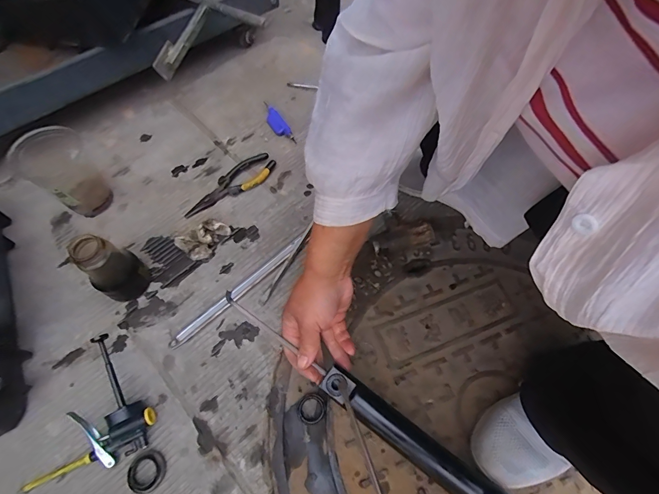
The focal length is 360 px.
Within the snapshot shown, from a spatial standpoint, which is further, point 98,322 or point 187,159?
point 187,159

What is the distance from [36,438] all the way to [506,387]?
23.93 inches

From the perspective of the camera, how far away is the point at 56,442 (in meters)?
0.444

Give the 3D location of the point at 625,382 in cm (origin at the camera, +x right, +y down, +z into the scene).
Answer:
(28.9, 13.2, 34.3)

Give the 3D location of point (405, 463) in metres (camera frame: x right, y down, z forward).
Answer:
(0.094, 0.269, 0.441)

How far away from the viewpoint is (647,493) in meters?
0.243

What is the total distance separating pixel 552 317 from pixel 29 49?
102.7 cm

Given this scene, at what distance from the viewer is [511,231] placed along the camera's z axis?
466 mm

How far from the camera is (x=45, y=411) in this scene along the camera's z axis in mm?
461

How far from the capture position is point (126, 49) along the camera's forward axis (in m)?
0.620

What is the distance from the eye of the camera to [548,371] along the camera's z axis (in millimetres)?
433

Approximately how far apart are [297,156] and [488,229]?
35.8 centimetres

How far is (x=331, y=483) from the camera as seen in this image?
429 mm

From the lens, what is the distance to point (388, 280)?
0.554 meters

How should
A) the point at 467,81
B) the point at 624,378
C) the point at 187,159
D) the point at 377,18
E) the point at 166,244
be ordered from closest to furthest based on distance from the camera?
1. the point at 467,81
2. the point at 377,18
3. the point at 624,378
4. the point at 166,244
5. the point at 187,159

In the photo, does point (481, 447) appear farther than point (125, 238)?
No

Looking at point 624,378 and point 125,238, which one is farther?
point 125,238

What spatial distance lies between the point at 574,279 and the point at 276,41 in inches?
33.46

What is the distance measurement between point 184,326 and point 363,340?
0.841 ft

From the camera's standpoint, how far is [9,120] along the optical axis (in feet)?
1.876

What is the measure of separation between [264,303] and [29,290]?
1.183 ft

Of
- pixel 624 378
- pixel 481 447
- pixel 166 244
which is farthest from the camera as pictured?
pixel 166 244

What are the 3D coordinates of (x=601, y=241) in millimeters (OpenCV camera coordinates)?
(142, -3, 184)
